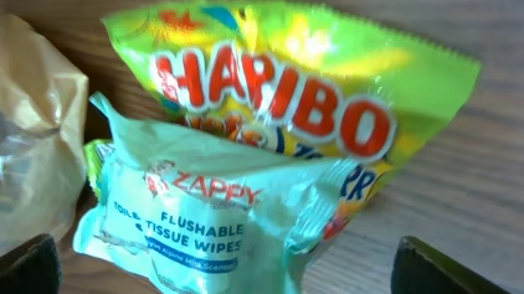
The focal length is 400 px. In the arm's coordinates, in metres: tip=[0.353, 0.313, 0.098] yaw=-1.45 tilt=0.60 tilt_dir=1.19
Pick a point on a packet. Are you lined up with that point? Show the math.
Packet: at (209, 217)
Where the gripper would land if lowered straight down: (307, 187)
Gap right in the picture ≈ -0.025 m
Gap up in the picture ≈ -0.009 m
Picture right, in the arm's axes = (cos(yaw), sin(yaw)) = (cos(-1.45), sin(-1.45)) = (0.121, -0.993)
Picture up, in the arm's axes = (-sin(yaw), cos(yaw)) = (0.993, 0.121)
Move = gap right · picture right + gap up · picture up = -0.025 · (0.121, -0.993) + (-0.009) · (0.993, 0.121) = (-0.012, 0.024) m
Target = tip + move = (0.353, 0.313) + (-0.012, 0.024) = (0.341, 0.337) m
Length of the move = √((-0.012)² + 0.024²) = 0.027 m
Lined up (within 0.02 m)? 0.027 ≥ 0.02, so no
